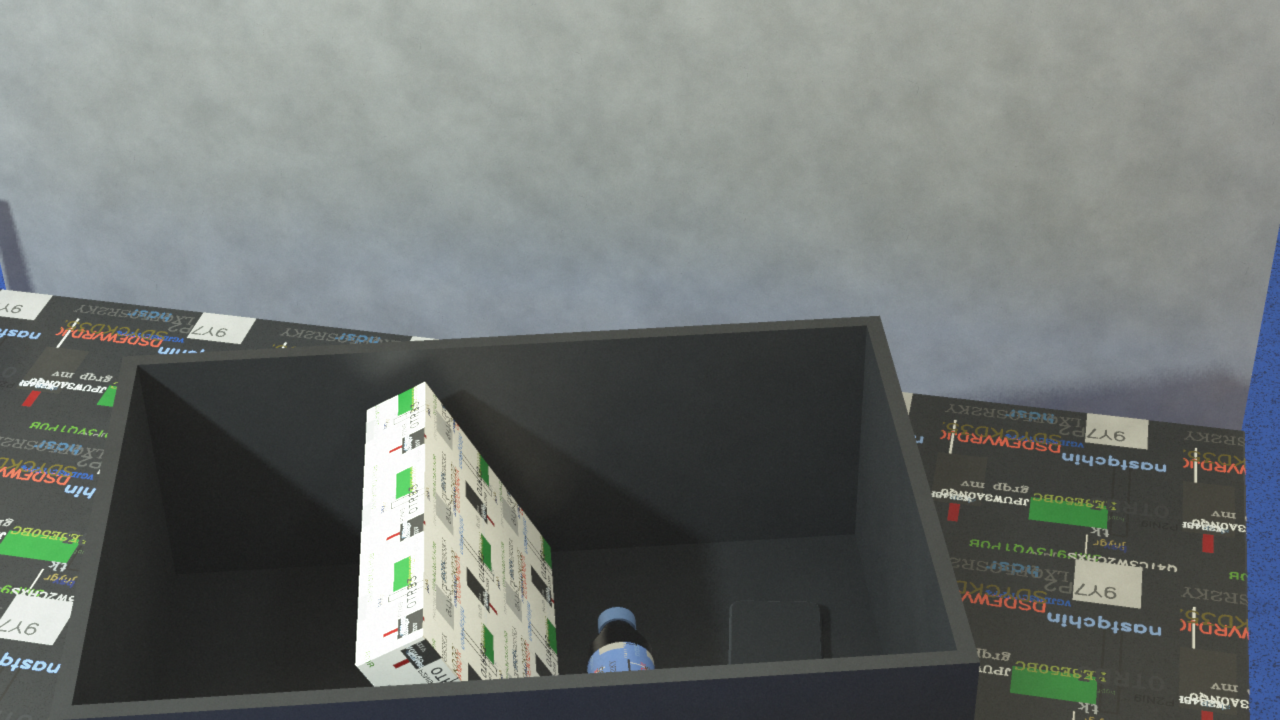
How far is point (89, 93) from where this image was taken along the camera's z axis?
2.171 metres

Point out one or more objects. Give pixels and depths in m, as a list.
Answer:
- box (446,558): 1.578 m

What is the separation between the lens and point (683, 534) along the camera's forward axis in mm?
1846

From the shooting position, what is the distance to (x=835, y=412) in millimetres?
1782

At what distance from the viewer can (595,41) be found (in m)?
2.016

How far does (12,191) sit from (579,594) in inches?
33.19

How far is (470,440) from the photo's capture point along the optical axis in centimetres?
177.1

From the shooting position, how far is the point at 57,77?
2.168 meters

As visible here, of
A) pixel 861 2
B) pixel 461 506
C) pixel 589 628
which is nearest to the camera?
pixel 461 506

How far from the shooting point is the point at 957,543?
6.080ft

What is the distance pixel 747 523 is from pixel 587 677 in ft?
1.487

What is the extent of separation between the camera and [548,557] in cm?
179.8

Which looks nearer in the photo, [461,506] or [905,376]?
[461,506]

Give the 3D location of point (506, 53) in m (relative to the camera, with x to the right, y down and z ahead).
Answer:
(-0.125, -0.287, 2.044)

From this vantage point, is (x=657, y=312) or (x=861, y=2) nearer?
(x=861, y=2)

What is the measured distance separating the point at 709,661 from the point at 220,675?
0.389 m

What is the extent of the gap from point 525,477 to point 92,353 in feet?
1.759

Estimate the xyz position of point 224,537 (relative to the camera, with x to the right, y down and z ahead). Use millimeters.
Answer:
(-345, 147, 1811)
